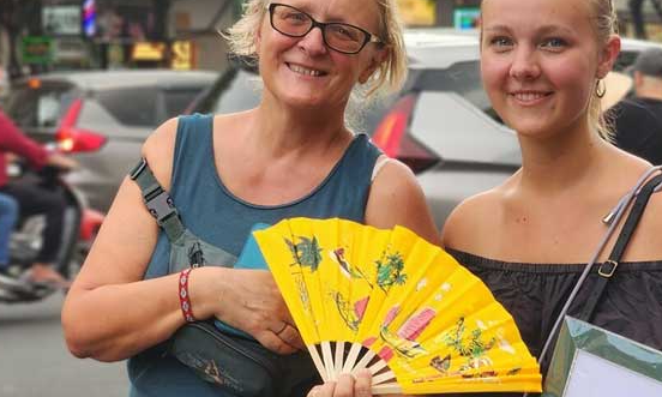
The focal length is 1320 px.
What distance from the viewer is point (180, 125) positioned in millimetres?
2374

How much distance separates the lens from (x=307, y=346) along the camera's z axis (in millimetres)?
1925

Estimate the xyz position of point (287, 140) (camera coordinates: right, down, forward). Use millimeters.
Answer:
(-76, -101, 2318)

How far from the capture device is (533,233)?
221 cm

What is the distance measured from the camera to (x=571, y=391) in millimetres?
1919

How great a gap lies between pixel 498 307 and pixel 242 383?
43 centimetres

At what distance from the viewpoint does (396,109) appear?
20.3ft

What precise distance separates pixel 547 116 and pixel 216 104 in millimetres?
5360

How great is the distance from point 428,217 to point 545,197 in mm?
206

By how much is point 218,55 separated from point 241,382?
2302 centimetres

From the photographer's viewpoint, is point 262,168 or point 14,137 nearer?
point 262,168

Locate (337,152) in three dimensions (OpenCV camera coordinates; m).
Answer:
(0.01, -0.08, 2.31)

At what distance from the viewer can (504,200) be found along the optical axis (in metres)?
2.28

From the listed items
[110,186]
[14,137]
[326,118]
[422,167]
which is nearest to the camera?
[326,118]

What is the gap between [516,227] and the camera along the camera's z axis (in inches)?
88.0

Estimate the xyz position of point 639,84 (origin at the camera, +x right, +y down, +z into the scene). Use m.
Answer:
(1.55, -0.57, 6.60)

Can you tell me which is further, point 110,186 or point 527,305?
point 110,186

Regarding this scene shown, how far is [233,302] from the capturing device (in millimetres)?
2105

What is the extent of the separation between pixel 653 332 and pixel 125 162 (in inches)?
405

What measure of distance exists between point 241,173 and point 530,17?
1.87 feet

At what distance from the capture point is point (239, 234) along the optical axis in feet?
7.31

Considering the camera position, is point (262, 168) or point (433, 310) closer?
point (433, 310)

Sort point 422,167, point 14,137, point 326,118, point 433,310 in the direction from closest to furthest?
point 433,310 < point 326,118 < point 422,167 < point 14,137
